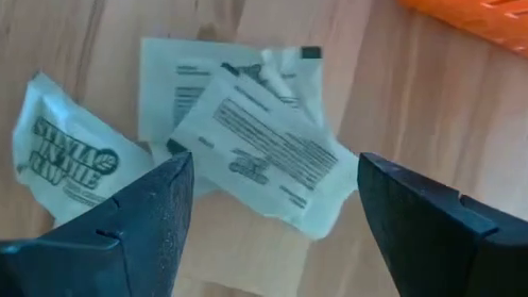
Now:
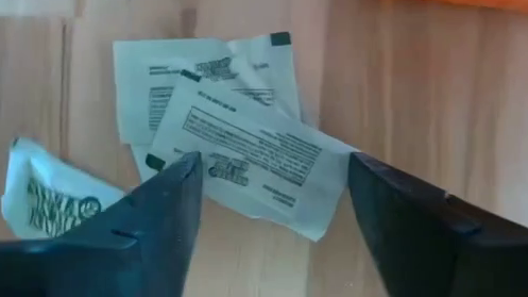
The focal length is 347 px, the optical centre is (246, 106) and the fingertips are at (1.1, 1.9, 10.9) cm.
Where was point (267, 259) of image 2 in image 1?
[270, 254]
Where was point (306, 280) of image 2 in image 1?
[301, 276]
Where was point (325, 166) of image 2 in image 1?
[337, 175]
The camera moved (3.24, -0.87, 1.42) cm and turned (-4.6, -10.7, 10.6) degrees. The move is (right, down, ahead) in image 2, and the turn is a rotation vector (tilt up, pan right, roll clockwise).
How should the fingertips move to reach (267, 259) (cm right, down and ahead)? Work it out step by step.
In image 1: (270, 254)
Lens distortion: small
Without the rotation = (270, 254) rotated by (4.6, 10.7, -10.6) degrees = (360, 214)
Shift in x = 360 - 267 = 93 px
Pixels from centre = 360 - 246 = 114 px
Depth = (focal length * move right - pixels from centre * move ahead) / shift = (347 * 3.24 - 114 * 1.42) / 93 = (1124.28 - 161.88) / 93 = 962.4 / 93 = 10.3 cm
Right of the camera = (x - centre x) * depth / focal length = (267 - 246) * 10.3 / 347 = 0.6 cm
Down from the camera = (y - centre y) * depth / focal length = (259 - 106) * 10.3 / 347 = 4.5 cm
From the fingertips = (right, down, depth) - fingertips = (0.6, 4.5, 10.3) - (1.1, 1.9, 10.9) = (-0.5, 2.6, -0.6) cm
Would the fingertips close on that exact spot? no
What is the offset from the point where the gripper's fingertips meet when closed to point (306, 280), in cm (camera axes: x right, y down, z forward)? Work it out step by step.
In image 1: (301, 276)
Lens distortion: small
Without the rotation = (301, 276) rotated by (4.6, 10.7, -10.6) degrees = (396, 232)
Shift in x = 396 - 306 = 90 px
Pixels from centre = 396 - 246 = 150 px
Depth = (focal length * move right - pixels from centre * move ahead) / shift = (347 * 3.24 - 150 * 1.42) / 90 = (1124.28 - 213) / 90 = 911.28 / 90 = 10.1 cm
Right of the camera = (x - centre x) * depth / focal length = (306 - 246) * 10.1 / 347 = 1.7 cm
Down from the camera = (y - centre y) * depth / focal length = (280 - 106) * 10.1 / 347 = 5.1 cm
From the fingertips = (right, down, depth) - fingertips = (1.7, 5.1, 10.1) - (1.1, 1.9, 10.9) = (0.6, 3.2, -0.8) cm
Would the fingertips close on that exact spot? no
